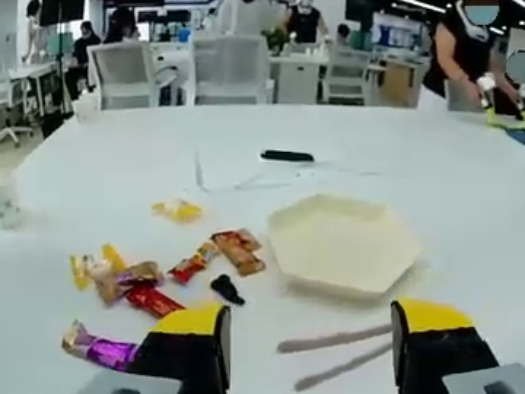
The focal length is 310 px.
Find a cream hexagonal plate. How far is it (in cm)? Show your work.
Location: (337, 245)
Endpoints: (270, 234), (416, 259)
Apparent size = √((416 − 270)² + (259 − 234)²) = 148 px
True size ≈ 20.5 cm
Distance from the camera = focal length × true size ÷ apparent size = 310 × 20.5 ÷ 148 = 42.9 cm
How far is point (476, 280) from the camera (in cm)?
37.1
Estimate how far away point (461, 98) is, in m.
1.494
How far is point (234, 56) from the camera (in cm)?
169.8
